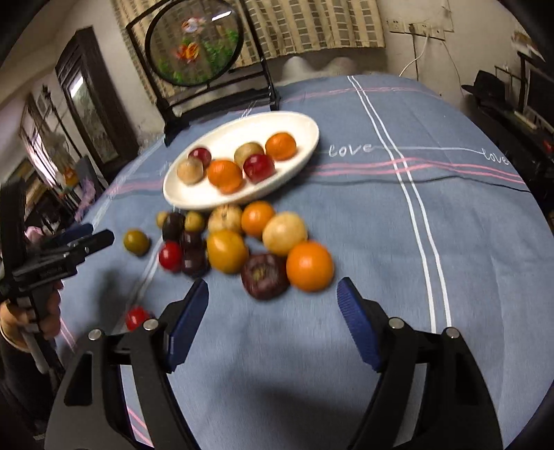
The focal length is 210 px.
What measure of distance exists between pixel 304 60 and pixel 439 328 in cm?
121.6

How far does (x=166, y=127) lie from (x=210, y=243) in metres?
0.555

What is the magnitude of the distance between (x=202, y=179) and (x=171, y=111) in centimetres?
43.9

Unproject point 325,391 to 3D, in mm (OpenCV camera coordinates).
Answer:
(35, 112, 109)

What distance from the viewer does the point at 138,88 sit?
107.1cm

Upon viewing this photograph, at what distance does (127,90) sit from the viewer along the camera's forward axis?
1072 millimetres

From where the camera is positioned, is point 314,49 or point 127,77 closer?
point 314,49

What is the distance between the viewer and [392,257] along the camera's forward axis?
0.161m

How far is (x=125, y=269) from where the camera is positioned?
9.82 inches

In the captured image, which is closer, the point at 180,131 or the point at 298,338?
the point at 298,338

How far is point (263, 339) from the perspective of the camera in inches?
5.83

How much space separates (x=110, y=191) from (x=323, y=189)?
21.65 inches

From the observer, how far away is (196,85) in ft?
1.589

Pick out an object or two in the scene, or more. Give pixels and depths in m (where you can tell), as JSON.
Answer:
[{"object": "yellow-green fruit", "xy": [137, 242], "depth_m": 0.243}, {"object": "dark purple fruit", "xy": [264, 275], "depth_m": 0.168}, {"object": "small red fruit", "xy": [137, 317], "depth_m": 0.164}, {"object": "white plate", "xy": [297, 125], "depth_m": 0.327}, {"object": "black stand", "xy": [194, 45]}]

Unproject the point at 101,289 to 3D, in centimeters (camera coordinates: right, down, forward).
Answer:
(-26.6, 9.8, 23.5)

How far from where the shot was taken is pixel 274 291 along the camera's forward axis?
0.164 m

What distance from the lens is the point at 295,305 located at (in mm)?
161

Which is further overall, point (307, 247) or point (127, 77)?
point (127, 77)
